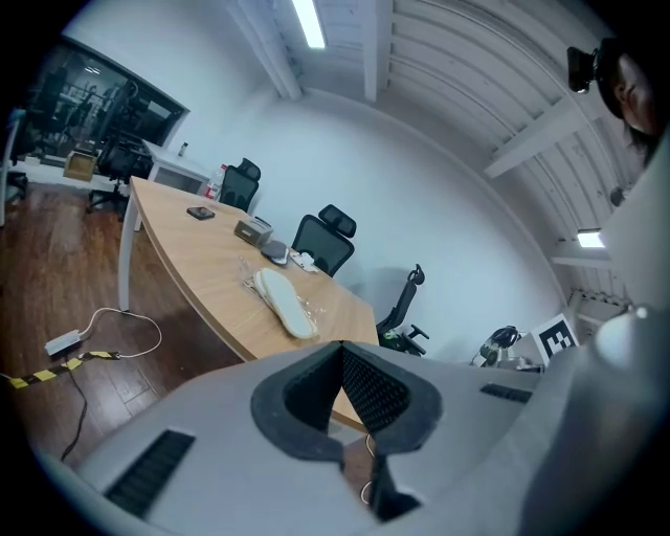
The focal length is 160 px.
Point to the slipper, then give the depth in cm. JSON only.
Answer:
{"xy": [285, 303], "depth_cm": 38.1}

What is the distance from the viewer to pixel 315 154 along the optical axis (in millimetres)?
1746

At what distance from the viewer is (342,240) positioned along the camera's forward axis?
1388mm

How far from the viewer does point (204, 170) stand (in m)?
1.82

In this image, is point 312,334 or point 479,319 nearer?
point 312,334

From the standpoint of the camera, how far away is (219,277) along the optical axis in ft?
1.11

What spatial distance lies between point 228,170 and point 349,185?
1.31 meters

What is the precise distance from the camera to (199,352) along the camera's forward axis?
69.5 cm

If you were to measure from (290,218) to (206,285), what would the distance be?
1709 mm

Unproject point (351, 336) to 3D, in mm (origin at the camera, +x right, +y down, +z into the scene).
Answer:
(47, 236, 503)

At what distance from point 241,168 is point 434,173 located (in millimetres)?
2212

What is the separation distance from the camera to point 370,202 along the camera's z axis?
1.72 metres

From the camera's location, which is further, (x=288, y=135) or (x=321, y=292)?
(x=288, y=135)

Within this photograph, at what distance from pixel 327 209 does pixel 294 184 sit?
872 mm

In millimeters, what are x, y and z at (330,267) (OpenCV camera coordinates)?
(-61, 10, 1382)

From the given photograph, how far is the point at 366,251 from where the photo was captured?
5.788 ft

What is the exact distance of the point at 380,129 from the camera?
5.226 ft

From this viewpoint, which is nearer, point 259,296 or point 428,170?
point 259,296
